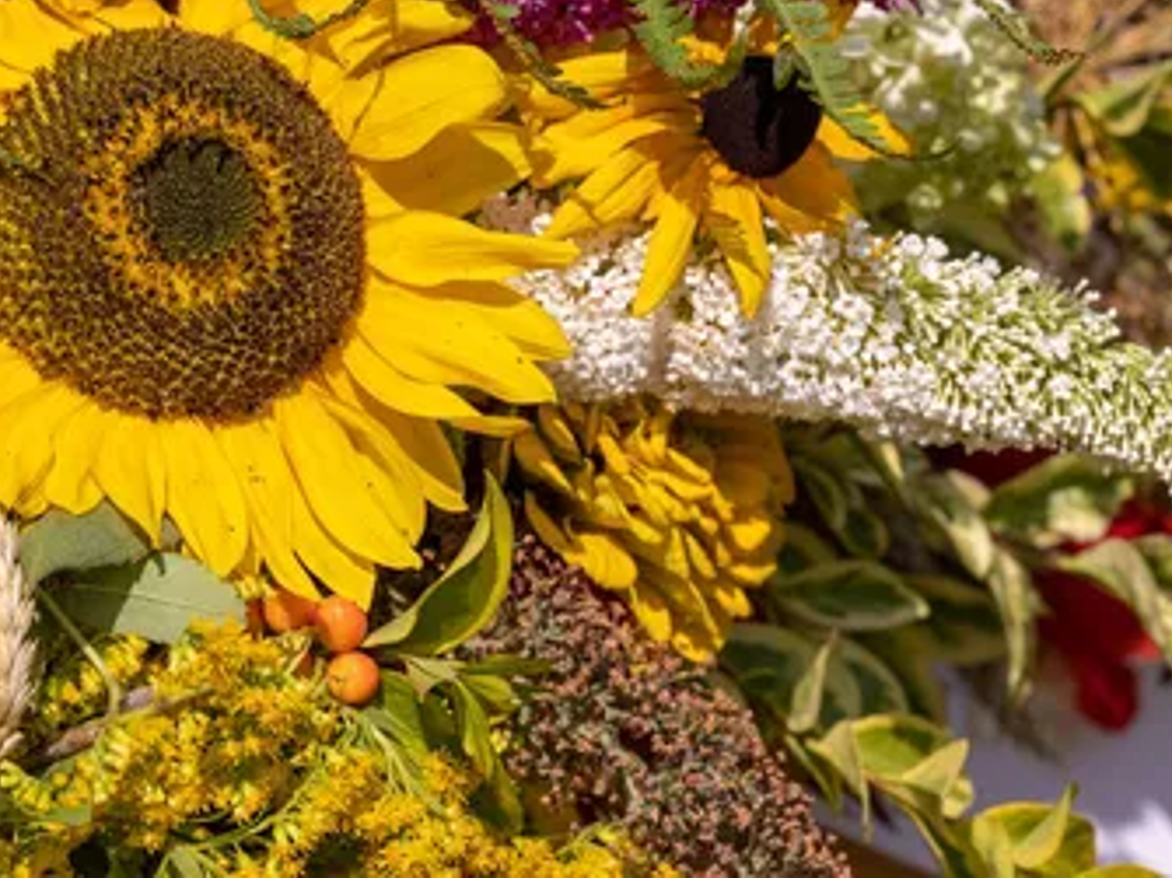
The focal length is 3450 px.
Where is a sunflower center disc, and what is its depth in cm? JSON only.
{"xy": [169, 225], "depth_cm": 72.0}
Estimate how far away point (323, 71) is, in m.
0.73
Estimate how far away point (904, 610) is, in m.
0.91
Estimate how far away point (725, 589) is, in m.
0.81
